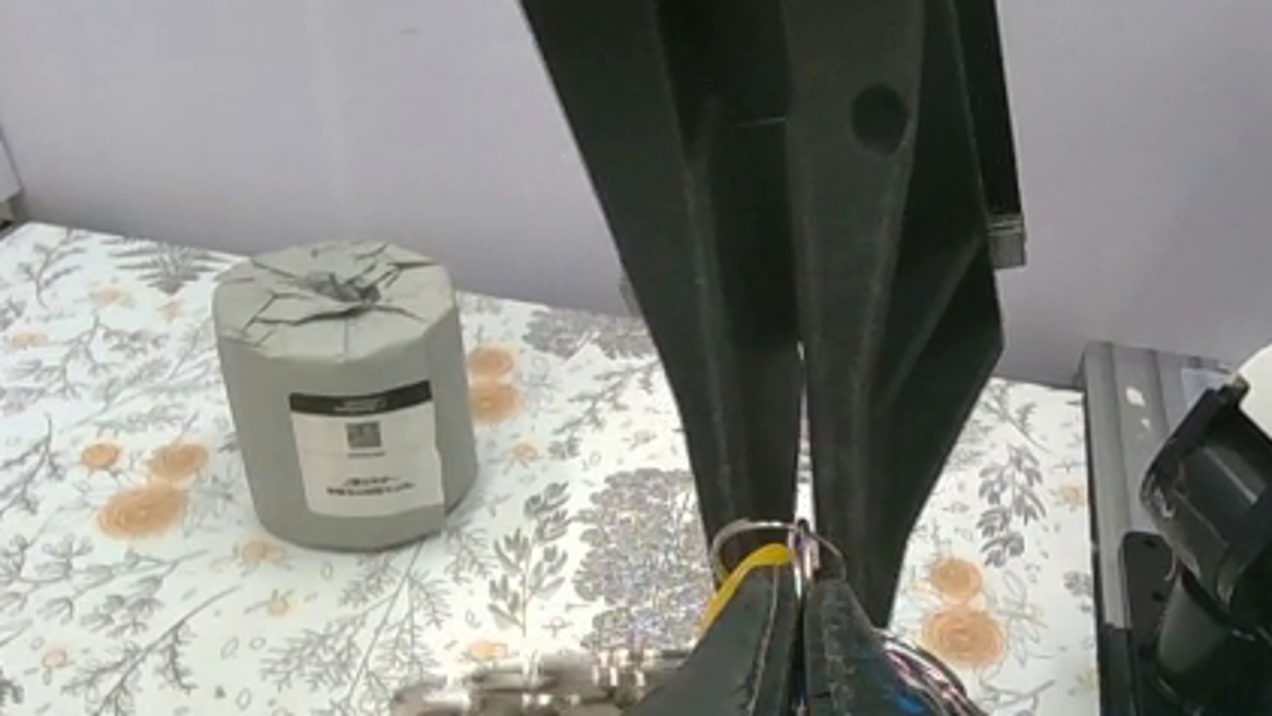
> Not the length, the width: how wide is the grey round cylinder at pixel [339, 345] in mm? Return JSON.
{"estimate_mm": 105}
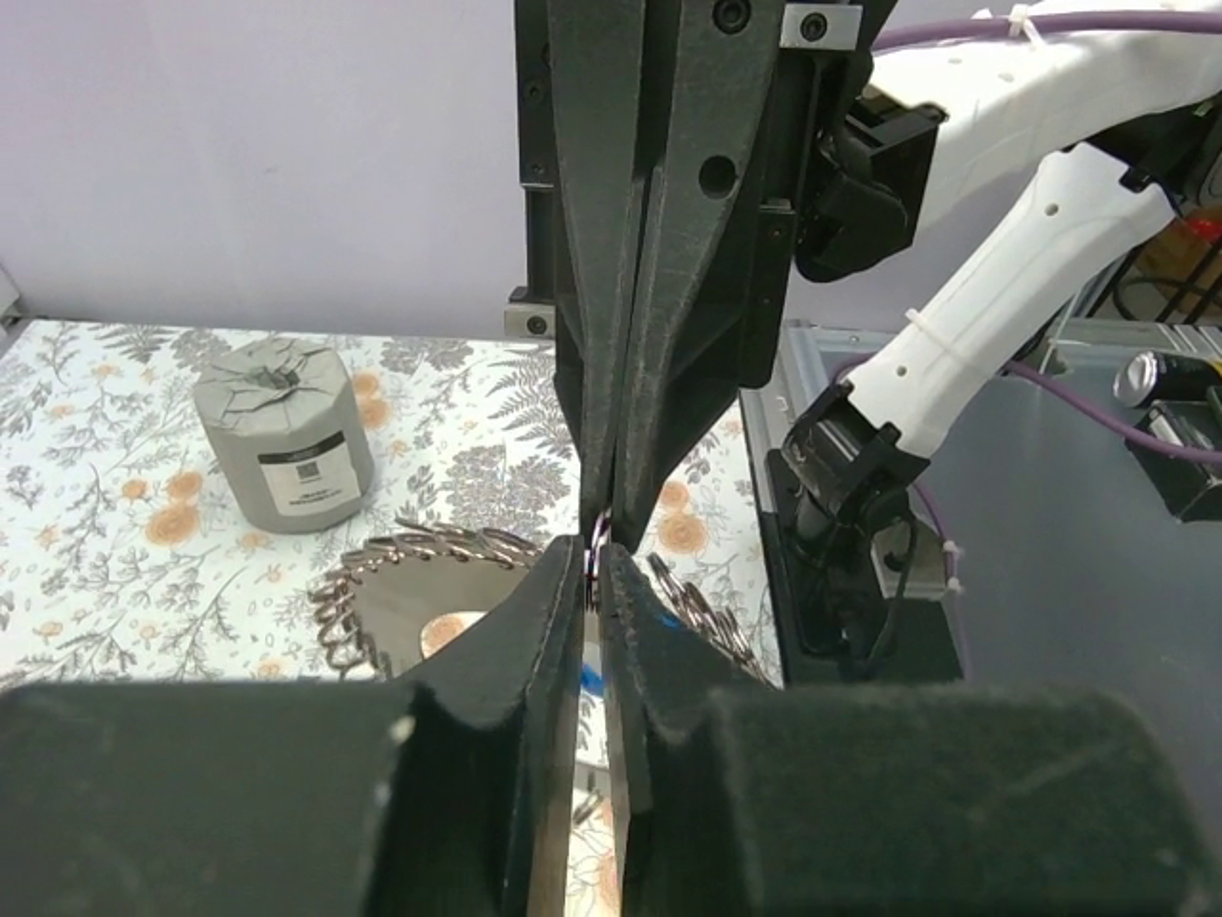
> Not the length, the width: how wide is the grey cylinder in mm? Return JSON.
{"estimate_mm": 102}
